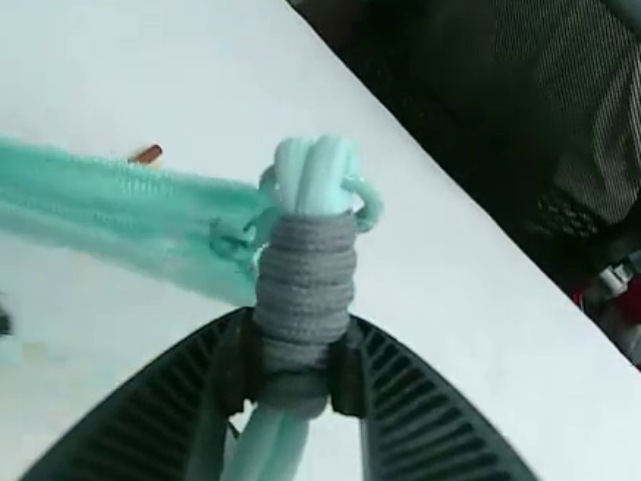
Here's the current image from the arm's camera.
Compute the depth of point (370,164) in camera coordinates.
55.4 cm

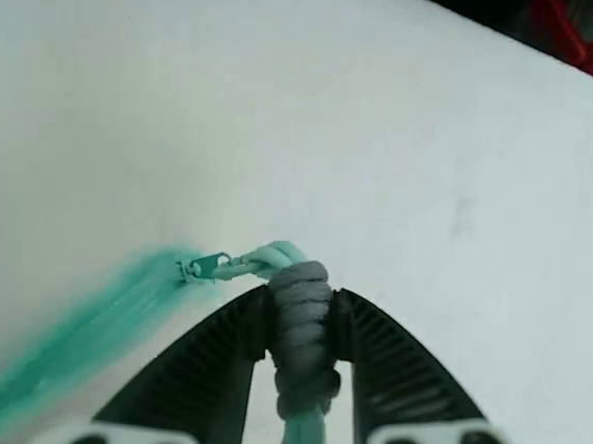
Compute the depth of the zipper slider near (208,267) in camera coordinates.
24.6 cm

